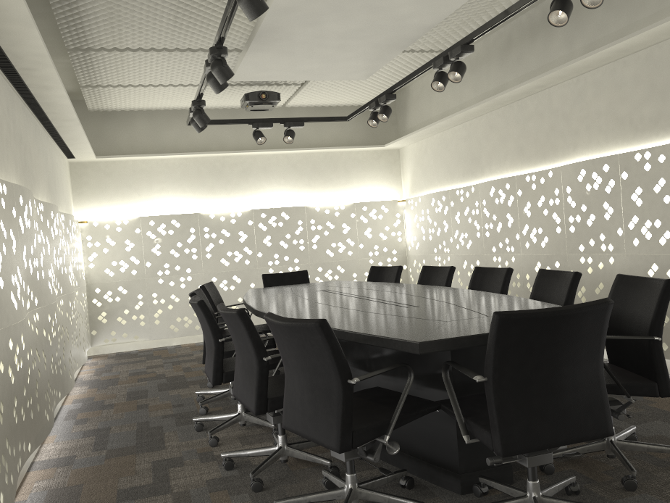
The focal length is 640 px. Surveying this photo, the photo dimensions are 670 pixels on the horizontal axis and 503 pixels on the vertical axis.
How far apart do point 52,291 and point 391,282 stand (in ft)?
8.22

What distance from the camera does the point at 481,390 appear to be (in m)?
2.46

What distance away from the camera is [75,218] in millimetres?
6678

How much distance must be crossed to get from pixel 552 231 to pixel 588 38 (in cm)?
139

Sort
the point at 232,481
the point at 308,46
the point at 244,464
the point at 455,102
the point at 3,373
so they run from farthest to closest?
1. the point at 455,102
2. the point at 308,46
3. the point at 244,464
4. the point at 232,481
5. the point at 3,373

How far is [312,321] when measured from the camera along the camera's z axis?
2088 mm

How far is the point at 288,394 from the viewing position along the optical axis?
7.85ft

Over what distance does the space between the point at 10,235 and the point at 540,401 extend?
2.41 meters

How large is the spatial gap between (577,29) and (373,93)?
8.43ft

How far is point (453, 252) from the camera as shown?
649 cm

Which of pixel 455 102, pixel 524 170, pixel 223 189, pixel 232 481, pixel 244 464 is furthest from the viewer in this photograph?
pixel 223 189

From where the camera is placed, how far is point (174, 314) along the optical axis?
6819mm

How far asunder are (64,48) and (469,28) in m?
3.14

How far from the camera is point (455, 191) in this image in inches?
250

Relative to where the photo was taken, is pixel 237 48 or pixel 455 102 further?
pixel 455 102

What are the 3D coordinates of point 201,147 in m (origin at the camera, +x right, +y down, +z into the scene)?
(-1.47, -1.14, 7.06)

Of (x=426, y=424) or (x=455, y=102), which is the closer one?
(x=426, y=424)

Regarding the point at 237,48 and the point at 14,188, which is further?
the point at 237,48

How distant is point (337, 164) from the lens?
7509mm

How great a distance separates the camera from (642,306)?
256 centimetres

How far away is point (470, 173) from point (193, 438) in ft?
12.6

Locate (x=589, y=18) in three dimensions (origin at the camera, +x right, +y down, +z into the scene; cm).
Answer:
(175, -160, 444)

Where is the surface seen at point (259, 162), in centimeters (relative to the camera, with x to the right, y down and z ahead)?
(-85, -100, 724)
